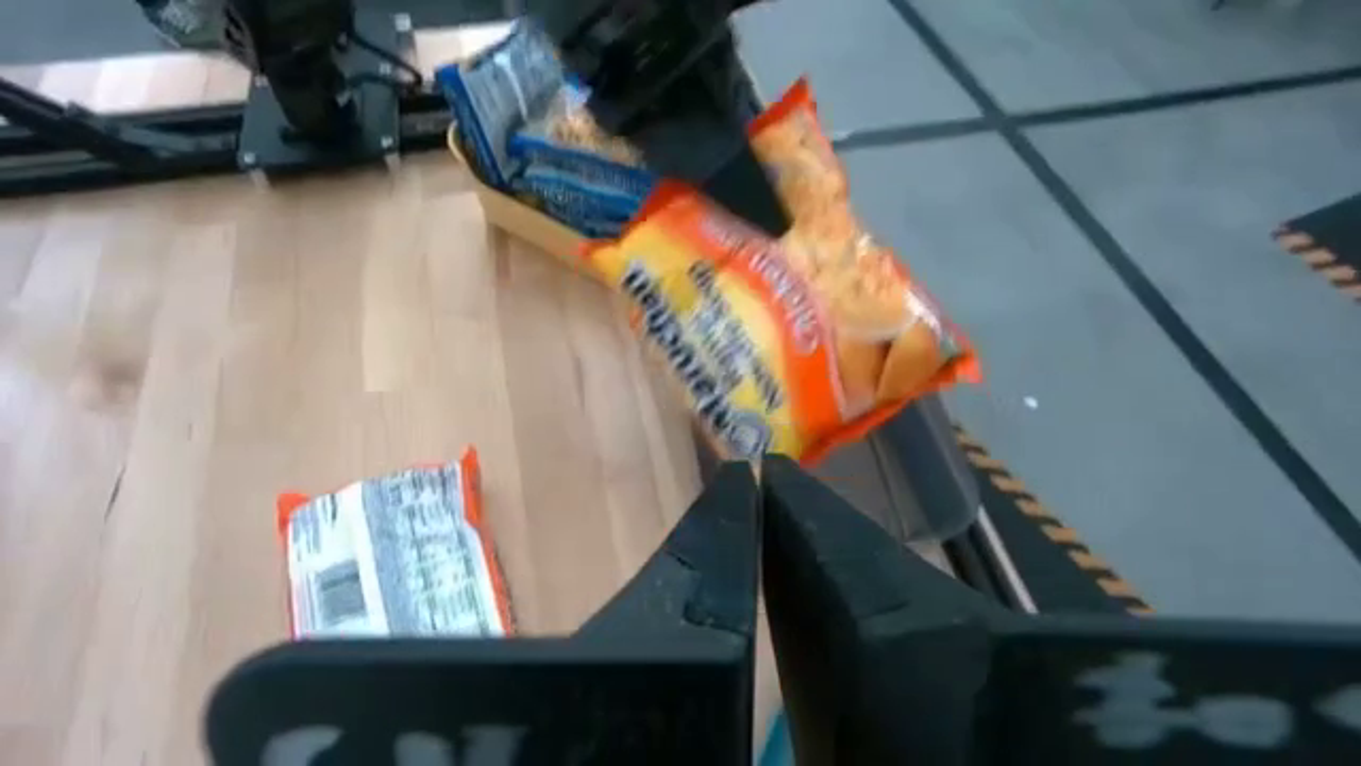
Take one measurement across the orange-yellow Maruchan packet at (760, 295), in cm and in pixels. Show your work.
Real size ≈ 12.3 cm
Edges: (685, 185), (857, 436)
Size in pixels = sqrt((857 - 685)^2 + (436 - 185)^2) = 304 px
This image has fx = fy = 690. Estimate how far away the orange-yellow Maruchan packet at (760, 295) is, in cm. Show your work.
Distance = focal length * real size / size in pixels = 690 * 12.3 / 304 = 27.9 cm
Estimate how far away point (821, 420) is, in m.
0.28
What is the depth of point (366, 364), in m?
0.48
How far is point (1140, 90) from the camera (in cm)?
225.5
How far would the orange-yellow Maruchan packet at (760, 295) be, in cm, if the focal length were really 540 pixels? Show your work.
Distance = focal length * real size / size in pixels = 540 * 12.3 / 304 = 21.8 cm
